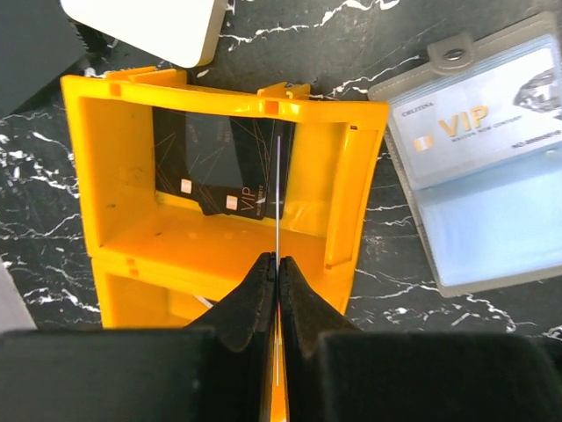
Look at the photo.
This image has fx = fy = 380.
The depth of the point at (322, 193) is 27.7 centimetres.
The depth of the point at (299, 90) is 21.6 centimetres.
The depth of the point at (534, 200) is 22.8 centimetres.
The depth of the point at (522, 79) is 20.9 centimetres.
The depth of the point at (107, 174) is 24.8 centimetres.
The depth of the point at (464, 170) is 23.7 centimetres.
